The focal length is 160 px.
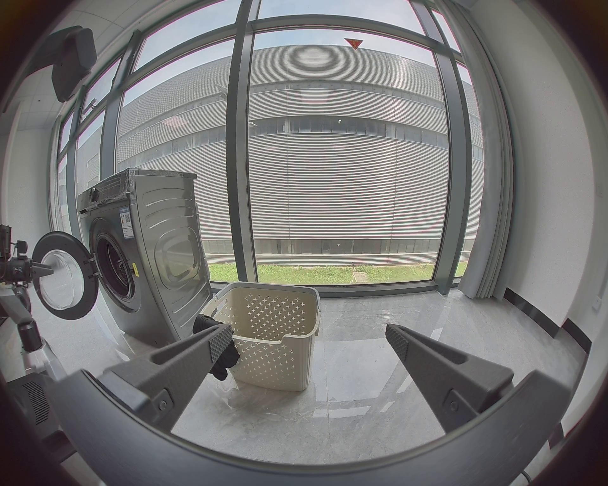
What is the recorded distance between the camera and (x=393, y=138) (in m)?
0.852

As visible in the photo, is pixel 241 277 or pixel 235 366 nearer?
pixel 235 366

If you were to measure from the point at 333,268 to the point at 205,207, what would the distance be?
98.8cm

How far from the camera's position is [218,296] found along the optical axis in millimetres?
566

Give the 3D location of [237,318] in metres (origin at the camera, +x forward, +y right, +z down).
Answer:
(0.664, -0.299, 0.333)

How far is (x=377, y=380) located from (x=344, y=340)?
26.3 cm

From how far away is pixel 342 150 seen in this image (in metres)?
0.892

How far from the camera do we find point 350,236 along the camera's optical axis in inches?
41.62

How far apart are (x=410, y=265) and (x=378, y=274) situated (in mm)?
268

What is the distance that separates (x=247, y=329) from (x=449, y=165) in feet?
5.388

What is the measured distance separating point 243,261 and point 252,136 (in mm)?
772

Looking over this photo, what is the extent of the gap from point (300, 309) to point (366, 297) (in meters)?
0.664

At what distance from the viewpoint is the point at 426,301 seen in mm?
995

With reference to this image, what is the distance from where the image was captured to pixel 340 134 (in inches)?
33.85

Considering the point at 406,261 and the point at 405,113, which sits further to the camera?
the point at 406,261

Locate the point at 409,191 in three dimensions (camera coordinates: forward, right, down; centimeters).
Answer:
(95.3, 69.9, -34.5)

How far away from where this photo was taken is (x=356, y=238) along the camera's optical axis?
105.9 cm

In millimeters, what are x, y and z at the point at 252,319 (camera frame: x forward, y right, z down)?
(705, -239, 355)

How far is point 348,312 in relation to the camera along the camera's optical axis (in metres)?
0.973

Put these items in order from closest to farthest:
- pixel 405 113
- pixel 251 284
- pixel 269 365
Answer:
pixel 269 365
pixel 251 284
pixel 405 113

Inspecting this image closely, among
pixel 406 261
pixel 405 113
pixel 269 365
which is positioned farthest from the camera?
pixel 406 261

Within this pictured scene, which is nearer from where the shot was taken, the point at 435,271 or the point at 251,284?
the point at 251,284

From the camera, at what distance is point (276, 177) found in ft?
3.112
